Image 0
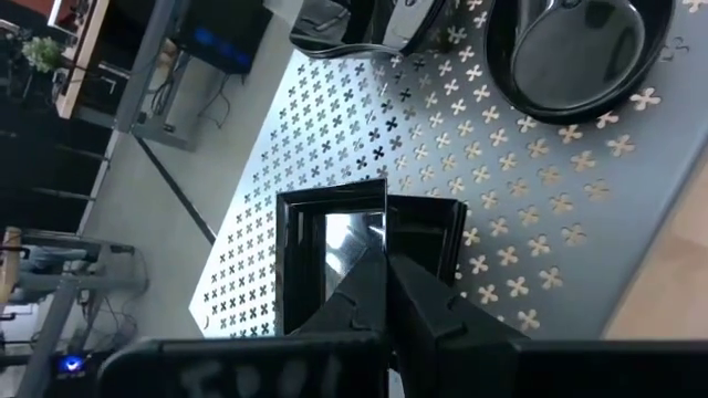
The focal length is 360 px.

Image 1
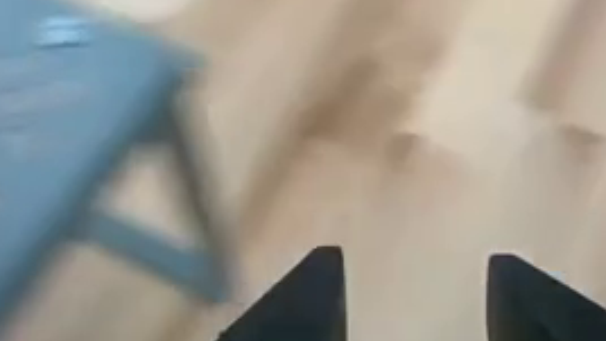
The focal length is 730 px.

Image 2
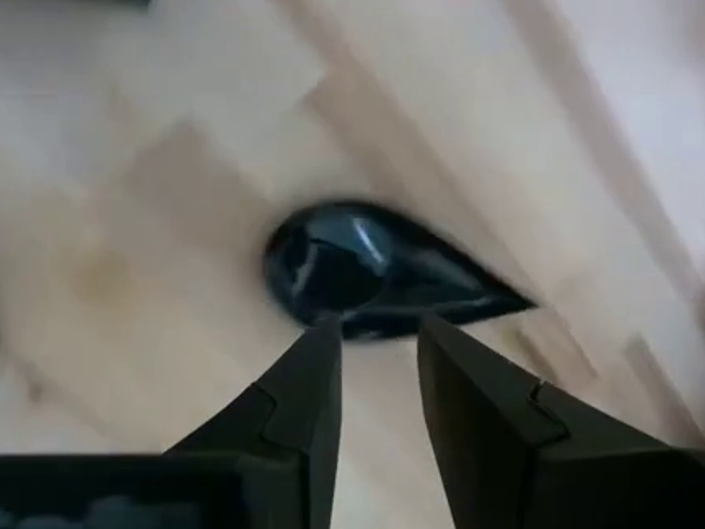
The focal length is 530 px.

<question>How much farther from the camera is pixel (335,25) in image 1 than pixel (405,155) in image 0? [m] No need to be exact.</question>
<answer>0.2 meters</answer>
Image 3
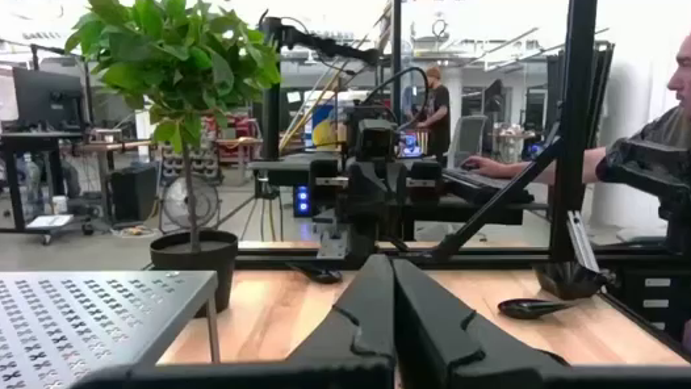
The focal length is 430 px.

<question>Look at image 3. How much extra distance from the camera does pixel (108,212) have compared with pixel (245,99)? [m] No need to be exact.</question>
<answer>around 3.2 meters</answer>
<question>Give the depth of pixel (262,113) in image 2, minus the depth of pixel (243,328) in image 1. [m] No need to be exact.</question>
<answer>0.1 meters</answer>
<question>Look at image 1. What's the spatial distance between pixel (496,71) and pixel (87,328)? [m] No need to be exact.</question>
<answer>around 0.2 meters</answer>
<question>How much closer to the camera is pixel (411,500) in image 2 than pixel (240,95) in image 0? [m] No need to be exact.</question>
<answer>1.9 meters</answer>
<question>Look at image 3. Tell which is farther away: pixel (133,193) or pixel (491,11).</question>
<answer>pixel (491,11)</answer>
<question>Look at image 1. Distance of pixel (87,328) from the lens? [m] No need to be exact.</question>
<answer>around 0.3 meters</answer>
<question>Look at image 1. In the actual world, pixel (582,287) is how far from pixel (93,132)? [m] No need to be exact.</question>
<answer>around 0.2 meters</answer>
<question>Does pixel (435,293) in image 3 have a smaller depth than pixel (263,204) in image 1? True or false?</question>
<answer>true</answer>
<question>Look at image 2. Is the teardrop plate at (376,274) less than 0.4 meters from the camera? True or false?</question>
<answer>true</answer>
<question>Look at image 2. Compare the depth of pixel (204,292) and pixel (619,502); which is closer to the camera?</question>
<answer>pixel (619,502)</answer>
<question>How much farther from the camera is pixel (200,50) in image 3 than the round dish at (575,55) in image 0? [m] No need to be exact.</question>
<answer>0.4 meters</answer>
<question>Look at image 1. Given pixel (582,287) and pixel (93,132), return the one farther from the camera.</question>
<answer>pixel (582,287)</answer>
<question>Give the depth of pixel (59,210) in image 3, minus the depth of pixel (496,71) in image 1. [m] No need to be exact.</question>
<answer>3.4 meters</answer>
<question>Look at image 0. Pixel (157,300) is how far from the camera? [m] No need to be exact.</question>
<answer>around 2.3 meters</answer>
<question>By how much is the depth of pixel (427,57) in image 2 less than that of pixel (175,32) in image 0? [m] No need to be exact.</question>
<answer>1.8 meters</answer>
